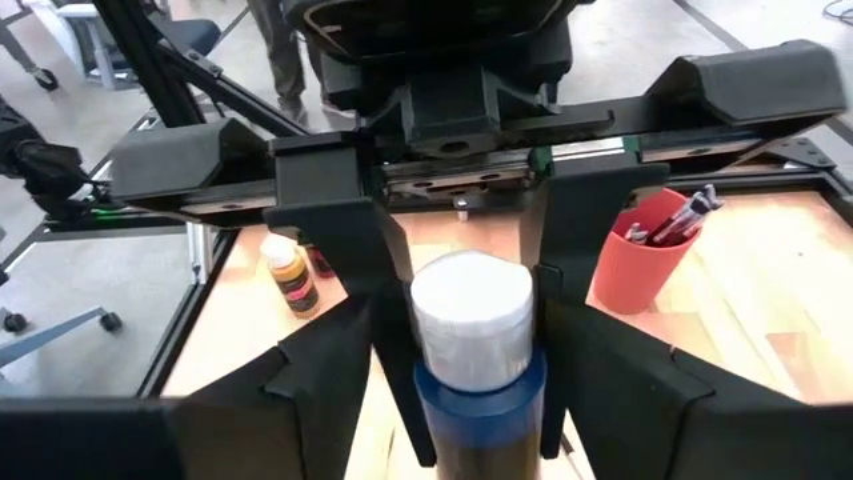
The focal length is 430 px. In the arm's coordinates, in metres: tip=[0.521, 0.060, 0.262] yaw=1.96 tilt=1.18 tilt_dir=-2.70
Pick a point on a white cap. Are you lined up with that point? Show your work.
White cap: at (472, 287)
Going straight down, the gripper lands at: (466, 310)
Gap right in the picture ≈ 0.001 m
Gap up in the picture ≈ -0.007 m, ignoring height (the point only appears above the landing spot because of the viewpoint)
Picture right, in the arm's axes = (cos(yaw), sin(yaw)) = (cos(1.96), sin(1.96)) = (-0.379, 0.925)
Picture up, in the arm's axes = (-sin(yaw), cos(yaw)) = (-0.925, -0.379)
Move = gap right × picture right + gap up × picture up = 0.001 × (-0.379, 0.925) + (-0.007) × (-0.925, -0.379) = (0.006, 0.004) m
Target = tip + move = (0.521, 0.060) + (0.006, 0.004) = (0.527, 0.064) m
Length of the move = √(0.006² + 0.004²) = 0.007 m
Lined up (within 0.02 m)? 0.007 < 0.02, so yes
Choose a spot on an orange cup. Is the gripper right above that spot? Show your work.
Orange cup: at (635, 268)
Going straight down, the gripper lands at: (466, 310)
Gap right in the picture ≈ 0.142 m
Gap up in the picture ≈ 0.180 m
Picture right, in the arm's axes = (cos(yaw), sin(yaw)) = (cos(1.96), sin(1.96)) = (-0.379, 0.925)
Picture up, in the arm's axes = (-sin(yaw), cos(yaw)) = (-0.925, -0.379)
Move = gap right × picture right + gap up × picture up = 0.142 × (-0.379, 0.925) + 0.180 × (-0.925, -0.379) = (-0.220, 0.063) m
Target = tip + move = (0.521, 0.060) + (-0.220, 0.063) = (0.301, 0.123) m
Length of the move = √((-0.220)² + 0.063²) = 0.229 m
Lined up (within 0.02 m)? 0.229 ≥ 0.02, so no
